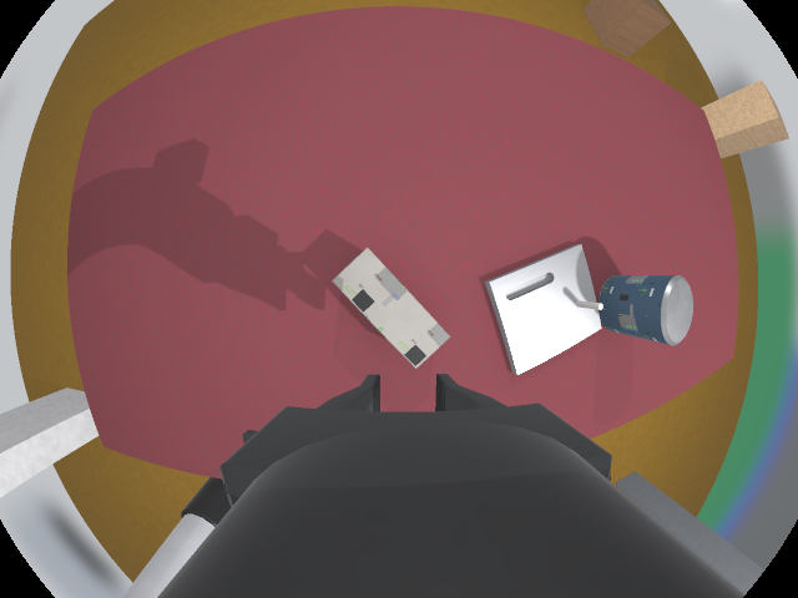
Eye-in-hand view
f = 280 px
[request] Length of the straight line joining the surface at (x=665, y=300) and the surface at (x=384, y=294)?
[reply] about 27.0 centimeters
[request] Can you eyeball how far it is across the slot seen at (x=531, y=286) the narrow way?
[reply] about 1.1 centimeters
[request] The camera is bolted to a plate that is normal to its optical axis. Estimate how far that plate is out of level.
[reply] about 5 degrees
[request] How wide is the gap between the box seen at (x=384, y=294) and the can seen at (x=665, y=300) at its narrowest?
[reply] about 21.1 centimeters
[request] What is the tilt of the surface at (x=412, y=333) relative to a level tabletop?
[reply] about 0 degrees
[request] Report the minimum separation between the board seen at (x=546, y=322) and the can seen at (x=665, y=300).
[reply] about 0.7 centimeters
